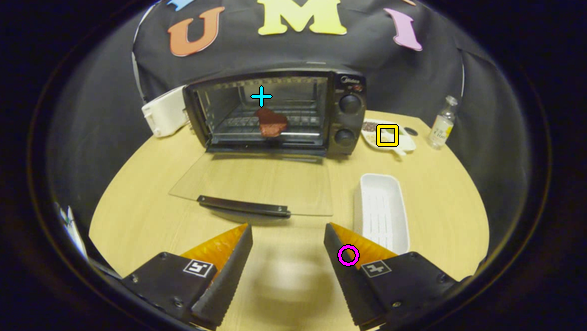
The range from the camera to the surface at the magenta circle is 0.09 m.
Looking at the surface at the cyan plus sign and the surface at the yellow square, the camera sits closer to the surface at the yellow square.
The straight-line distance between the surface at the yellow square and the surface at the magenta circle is 0.40 m.
